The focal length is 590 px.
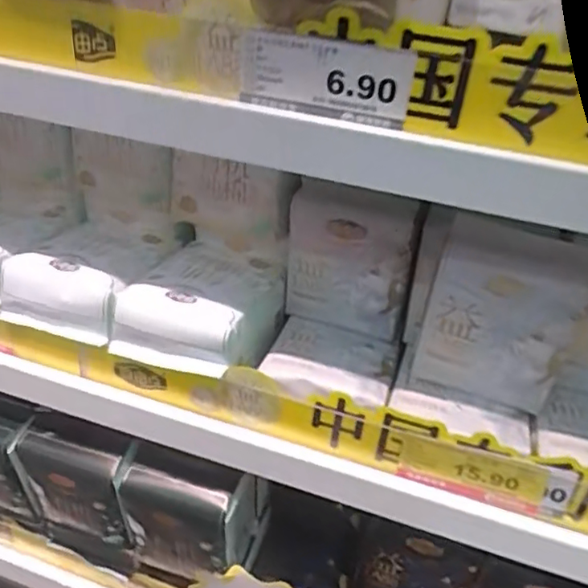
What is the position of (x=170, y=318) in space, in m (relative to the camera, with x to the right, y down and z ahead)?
(-0.085, 0.017, 0.405)

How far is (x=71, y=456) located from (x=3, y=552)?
0.673 ft

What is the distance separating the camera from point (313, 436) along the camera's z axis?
15.95 inches

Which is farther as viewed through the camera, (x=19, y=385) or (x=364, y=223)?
(x=19, y=385)

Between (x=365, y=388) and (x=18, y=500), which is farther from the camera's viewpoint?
(x=18, y=500)

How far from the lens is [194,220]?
471mm

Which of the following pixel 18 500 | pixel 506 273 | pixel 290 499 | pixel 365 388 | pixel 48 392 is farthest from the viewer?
pixel 290 499

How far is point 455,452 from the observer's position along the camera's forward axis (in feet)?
1.227

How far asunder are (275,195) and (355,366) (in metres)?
0.138

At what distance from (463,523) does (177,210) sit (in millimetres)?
309

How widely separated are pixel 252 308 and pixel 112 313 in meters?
0.099

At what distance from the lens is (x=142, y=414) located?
17.13 inches

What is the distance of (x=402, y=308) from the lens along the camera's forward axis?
1.455ft

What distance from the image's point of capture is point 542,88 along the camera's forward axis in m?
0.270

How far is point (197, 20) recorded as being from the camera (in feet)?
0.963

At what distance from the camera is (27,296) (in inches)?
17.14

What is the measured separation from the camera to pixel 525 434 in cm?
38.4

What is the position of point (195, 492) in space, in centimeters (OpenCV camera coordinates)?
(-7.6, 15.4, 45.4)

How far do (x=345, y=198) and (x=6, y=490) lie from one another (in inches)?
15.41

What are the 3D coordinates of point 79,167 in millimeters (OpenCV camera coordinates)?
(-175, -103, 477)

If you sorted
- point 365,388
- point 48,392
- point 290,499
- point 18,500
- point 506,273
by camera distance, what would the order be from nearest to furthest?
1. point 506,273
2. point 365,388
3. point 48,392
4. point 18,500
5. point 290,499

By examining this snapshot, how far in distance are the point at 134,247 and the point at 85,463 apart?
0.597 feet

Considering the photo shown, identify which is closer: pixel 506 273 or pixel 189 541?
pixel 506 273
